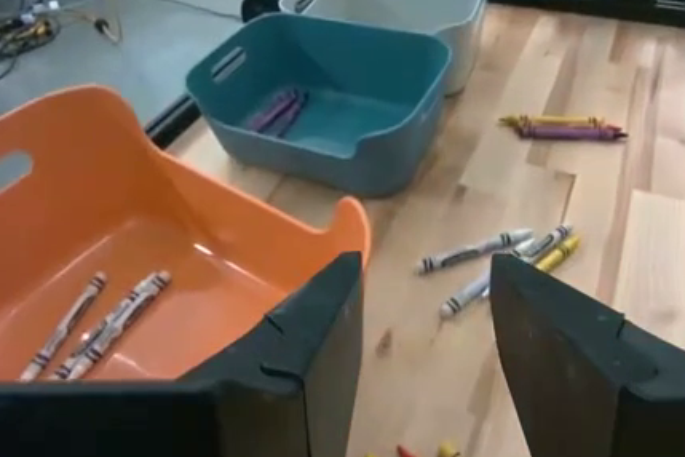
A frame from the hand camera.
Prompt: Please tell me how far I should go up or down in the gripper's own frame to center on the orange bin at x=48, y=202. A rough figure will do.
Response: Down by 8 cm.

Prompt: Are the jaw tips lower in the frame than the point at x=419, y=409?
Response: No.

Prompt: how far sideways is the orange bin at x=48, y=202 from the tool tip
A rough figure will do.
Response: Left by 25 cm.

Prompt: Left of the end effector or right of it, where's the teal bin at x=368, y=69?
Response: Left.

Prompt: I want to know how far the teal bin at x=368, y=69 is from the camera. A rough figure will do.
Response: 49 cm.

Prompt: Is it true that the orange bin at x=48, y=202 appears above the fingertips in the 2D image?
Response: Yes.

